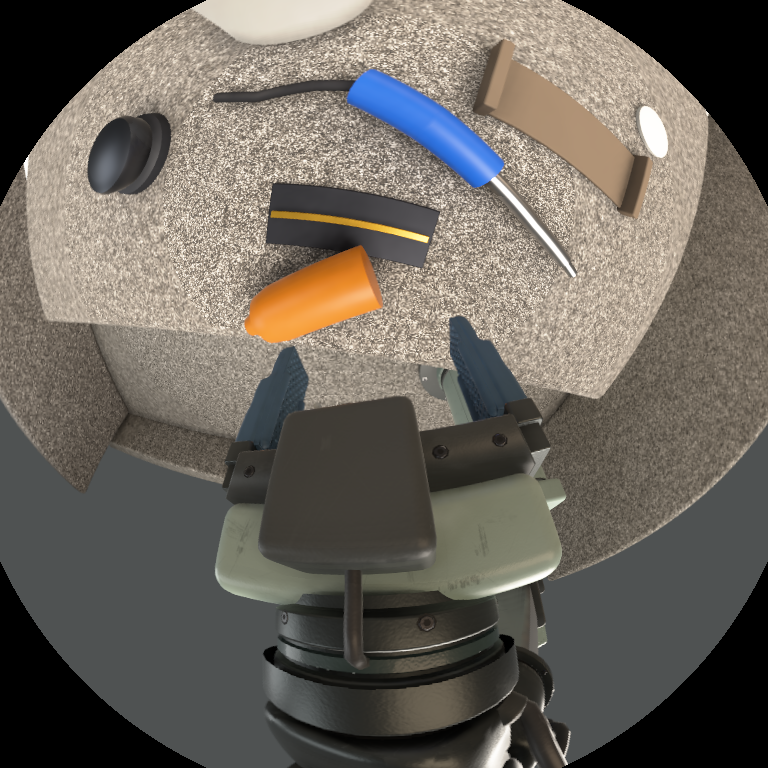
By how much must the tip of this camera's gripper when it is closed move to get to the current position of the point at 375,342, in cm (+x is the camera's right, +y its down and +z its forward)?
(-0.5, -3.3, 17.6)

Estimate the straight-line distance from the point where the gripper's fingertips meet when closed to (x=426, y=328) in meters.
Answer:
0.184

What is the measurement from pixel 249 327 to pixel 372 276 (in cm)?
14.9

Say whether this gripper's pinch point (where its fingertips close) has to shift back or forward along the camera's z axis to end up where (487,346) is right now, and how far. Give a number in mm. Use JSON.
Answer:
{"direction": "back", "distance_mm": 41}

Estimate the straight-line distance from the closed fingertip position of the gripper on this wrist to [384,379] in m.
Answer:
1.239

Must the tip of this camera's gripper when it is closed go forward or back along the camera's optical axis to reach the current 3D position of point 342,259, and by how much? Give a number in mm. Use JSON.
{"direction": "forward", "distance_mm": 56}

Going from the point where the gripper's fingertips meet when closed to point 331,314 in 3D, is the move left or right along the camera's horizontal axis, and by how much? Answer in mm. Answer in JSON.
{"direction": "left", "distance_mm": 44}

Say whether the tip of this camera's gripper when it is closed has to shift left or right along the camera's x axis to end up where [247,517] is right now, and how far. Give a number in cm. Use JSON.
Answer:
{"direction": "left", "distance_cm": 3.3}

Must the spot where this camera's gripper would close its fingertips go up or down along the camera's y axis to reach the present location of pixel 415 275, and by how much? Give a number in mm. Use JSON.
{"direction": "up", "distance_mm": 104}

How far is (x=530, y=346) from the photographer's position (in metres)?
0.347

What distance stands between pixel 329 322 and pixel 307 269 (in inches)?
2.30

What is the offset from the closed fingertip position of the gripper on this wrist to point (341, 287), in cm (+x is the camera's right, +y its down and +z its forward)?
(-3.2, -6.5, 5.8)

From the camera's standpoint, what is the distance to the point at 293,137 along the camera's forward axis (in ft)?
0.520

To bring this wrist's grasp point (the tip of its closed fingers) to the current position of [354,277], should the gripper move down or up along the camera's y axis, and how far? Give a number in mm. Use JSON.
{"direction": "up", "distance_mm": 72}

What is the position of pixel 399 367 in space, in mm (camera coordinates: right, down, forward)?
(82, -87, 1347)

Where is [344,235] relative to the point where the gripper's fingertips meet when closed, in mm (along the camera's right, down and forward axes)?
(-35, -135, 78)

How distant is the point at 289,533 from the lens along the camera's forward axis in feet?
0.118

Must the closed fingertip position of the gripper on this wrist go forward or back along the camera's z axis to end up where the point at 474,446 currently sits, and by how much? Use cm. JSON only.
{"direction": "back", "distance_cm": 9.0}

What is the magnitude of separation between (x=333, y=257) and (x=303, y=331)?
82 millimetres

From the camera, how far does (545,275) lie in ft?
0.889
